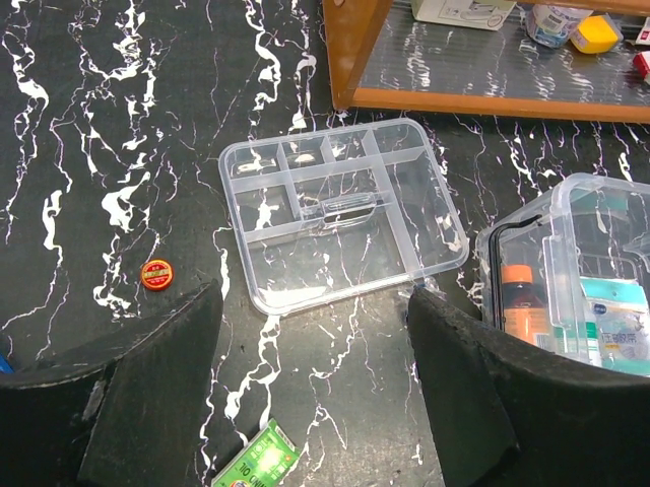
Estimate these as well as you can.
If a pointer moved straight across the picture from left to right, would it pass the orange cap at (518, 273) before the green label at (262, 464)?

No.

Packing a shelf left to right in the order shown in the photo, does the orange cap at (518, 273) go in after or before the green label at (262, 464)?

After.

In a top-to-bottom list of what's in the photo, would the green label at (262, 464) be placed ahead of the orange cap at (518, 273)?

No.

